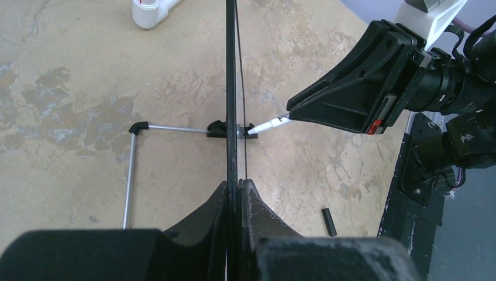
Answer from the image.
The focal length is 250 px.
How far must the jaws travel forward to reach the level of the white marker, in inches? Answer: ~4.8 inches
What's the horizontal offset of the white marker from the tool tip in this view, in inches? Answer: 1.7 inches right
